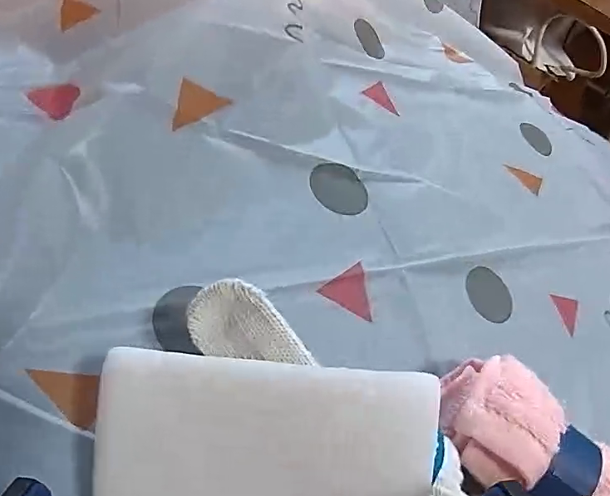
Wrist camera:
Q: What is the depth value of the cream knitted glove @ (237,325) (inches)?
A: 5.9
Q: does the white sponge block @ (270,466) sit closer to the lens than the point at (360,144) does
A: Yes.
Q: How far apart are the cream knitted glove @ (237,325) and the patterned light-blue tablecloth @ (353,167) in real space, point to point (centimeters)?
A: 13.7
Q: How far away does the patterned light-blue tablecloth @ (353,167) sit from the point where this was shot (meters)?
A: 0.260
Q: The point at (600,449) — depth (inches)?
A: 7.3
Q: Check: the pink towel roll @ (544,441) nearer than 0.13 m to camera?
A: No.
